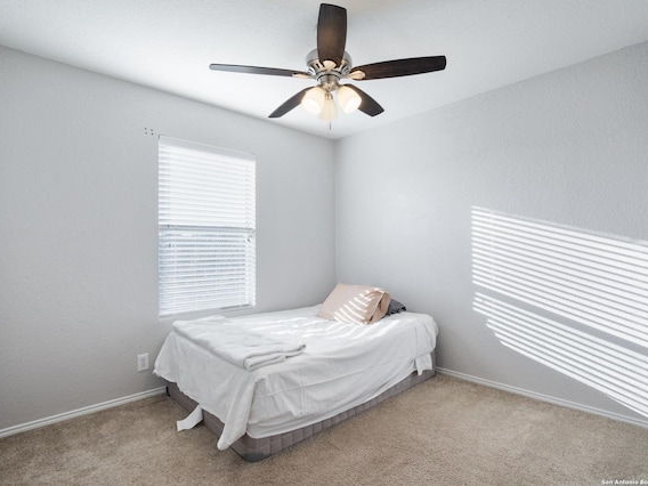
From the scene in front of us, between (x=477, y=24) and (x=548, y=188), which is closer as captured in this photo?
(x=477, y=24)

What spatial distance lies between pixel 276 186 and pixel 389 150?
125cm

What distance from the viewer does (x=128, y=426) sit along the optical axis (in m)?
2.44

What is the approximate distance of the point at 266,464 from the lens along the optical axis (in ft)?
6.49

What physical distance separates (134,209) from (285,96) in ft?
5.03

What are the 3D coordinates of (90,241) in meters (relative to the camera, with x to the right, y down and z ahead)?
(-1.68, -0.01, 2.67)

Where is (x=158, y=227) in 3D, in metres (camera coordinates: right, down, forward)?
(-1.34, -0.13, 2.99)

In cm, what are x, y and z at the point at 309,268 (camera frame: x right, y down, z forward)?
(-16, 29, 410)

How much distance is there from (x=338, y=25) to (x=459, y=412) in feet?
8.40

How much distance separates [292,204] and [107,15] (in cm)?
224

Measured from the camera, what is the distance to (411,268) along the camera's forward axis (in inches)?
142

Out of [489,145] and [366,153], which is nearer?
[489,145]

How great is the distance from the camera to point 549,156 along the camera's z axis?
2703 millimetres

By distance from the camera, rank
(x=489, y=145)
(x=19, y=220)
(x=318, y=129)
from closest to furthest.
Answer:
(x=19, y=220) < (x=489, y=145) < (x=318, y=129)

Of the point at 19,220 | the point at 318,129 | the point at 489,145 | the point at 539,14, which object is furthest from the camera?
the point at 318,129

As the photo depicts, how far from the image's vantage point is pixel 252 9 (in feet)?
6.63

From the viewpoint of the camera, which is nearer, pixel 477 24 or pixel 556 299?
pixel 477 24

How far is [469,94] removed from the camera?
3085 millimetres

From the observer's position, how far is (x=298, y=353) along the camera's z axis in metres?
2.29

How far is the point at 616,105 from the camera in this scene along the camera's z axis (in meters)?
2.41

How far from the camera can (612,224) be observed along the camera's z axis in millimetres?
2416

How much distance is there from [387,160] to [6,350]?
3.43m

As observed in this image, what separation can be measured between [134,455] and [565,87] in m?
3.73
